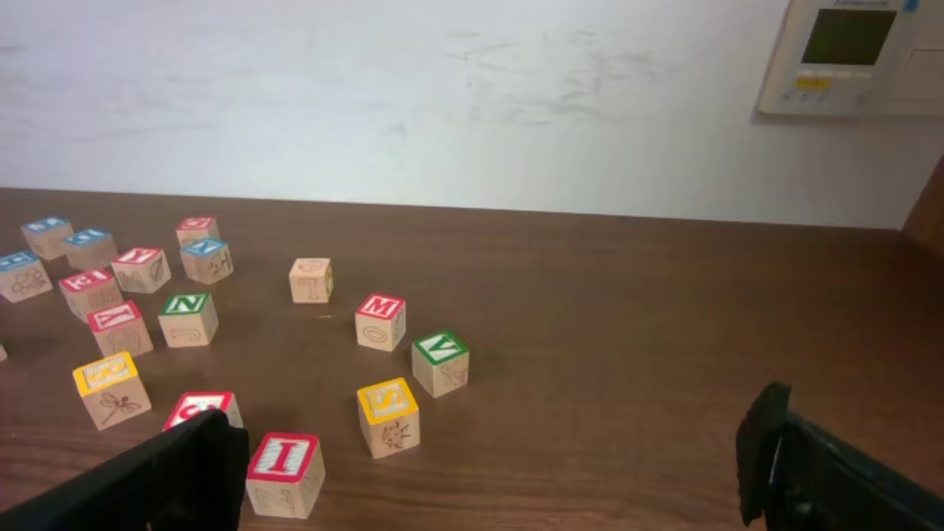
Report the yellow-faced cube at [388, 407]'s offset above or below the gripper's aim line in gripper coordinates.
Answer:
12.4 centimeters down
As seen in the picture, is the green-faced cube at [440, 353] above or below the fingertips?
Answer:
Above
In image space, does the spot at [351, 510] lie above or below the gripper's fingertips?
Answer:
Below
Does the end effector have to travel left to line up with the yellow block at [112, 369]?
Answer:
Yes
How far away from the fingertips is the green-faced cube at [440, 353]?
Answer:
23.6 centimeters
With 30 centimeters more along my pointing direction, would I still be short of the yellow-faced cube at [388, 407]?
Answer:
No
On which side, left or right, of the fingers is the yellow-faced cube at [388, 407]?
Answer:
Left
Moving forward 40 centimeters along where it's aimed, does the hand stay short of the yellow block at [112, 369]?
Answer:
No
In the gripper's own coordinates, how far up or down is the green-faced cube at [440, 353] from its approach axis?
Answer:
12.1 centimeters down
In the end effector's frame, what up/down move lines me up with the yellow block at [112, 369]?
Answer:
11.5 centimeters down
